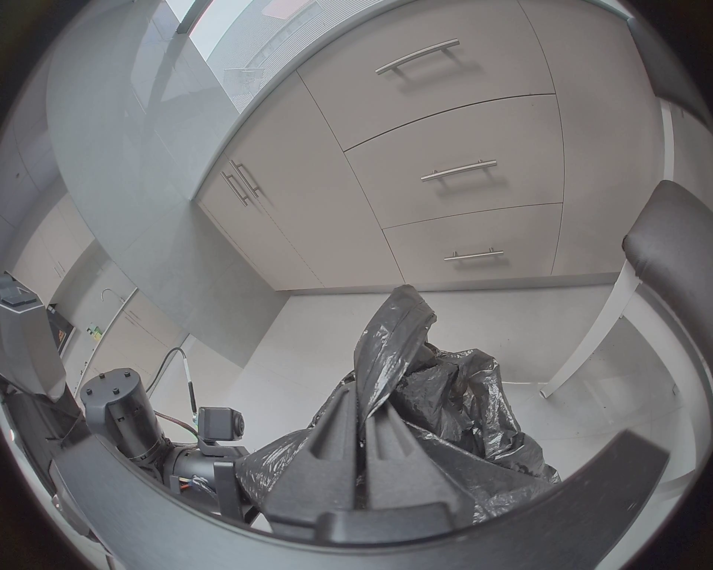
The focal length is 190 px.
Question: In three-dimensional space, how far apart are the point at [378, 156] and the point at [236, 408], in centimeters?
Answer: I get 111 cm.

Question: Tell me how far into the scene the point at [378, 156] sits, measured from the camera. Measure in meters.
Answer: Its depth is about 0.37 m.

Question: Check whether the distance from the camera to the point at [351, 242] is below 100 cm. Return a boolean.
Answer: true

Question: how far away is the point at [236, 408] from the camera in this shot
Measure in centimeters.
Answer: Around 72 cm.

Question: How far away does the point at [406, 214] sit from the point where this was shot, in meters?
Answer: Maybe 0.46 m.

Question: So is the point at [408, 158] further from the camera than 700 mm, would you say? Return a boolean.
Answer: false

